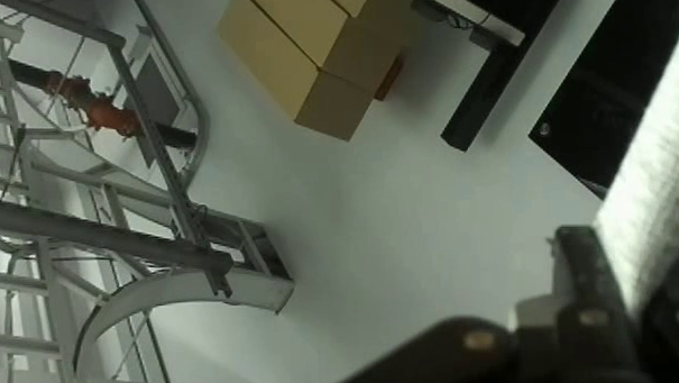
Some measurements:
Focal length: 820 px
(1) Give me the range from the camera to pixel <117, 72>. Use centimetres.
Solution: 324.7 centimetres.
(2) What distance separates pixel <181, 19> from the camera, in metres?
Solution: Roughly 3.407 metres.
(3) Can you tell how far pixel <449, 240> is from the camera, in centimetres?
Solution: I'd say 183.1 centimetres.
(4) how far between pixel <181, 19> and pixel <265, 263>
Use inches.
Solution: Roughly 59.0 inches.
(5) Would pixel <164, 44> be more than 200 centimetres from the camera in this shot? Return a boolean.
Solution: True
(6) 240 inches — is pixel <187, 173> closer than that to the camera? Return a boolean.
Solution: True
